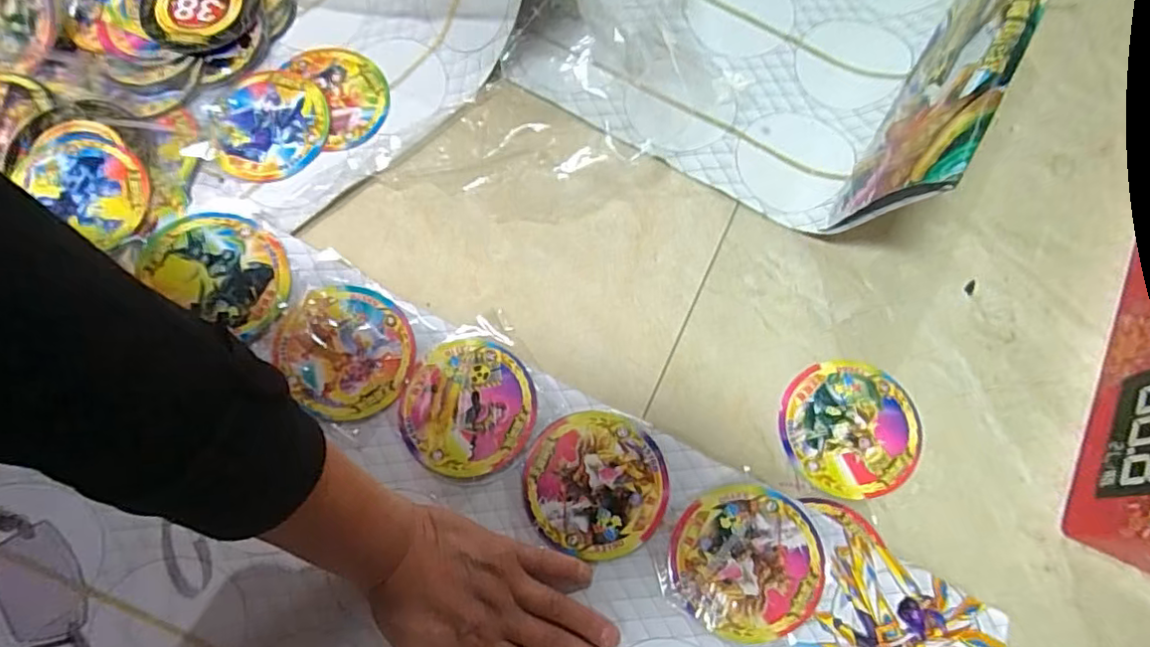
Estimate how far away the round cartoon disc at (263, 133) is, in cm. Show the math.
Opposite edges: (210, 124), (330, 124)
True span: about 9.4 cm
Span in the image = 330 - 210 = 120 px
Focal length: about 600 px
Depth = focal length * true span / span in the image = 600 * 9.4 / 120 = 47.0 cm
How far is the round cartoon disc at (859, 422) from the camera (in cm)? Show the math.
Opposite edges: (778, 430), (922, 430)
True span: about 10.0 cm
Span in the image = 922 - 778 = 144 px
Depth = focal length * true span / span in the image = 600 * 10.0 / 144 = 41.7 cm
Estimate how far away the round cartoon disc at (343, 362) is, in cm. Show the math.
Opposite edges: (271, 353), (416, 353)
True span: about 10.4 cm
Span in the image = 416 - 271 = 145 px
Depth = focal length * true span / span in the image = 600 * 10.4 / 145 = 43.0 cm
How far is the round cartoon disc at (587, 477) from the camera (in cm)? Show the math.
Opposite edges: (595, 409), (595, 564)
True span: about 10.5 cm
Span in the image = 564 - 409 = 155 px
Depth = focal length * true span / span in the image = 600 * 10.5 / 155 = 40.6 cm
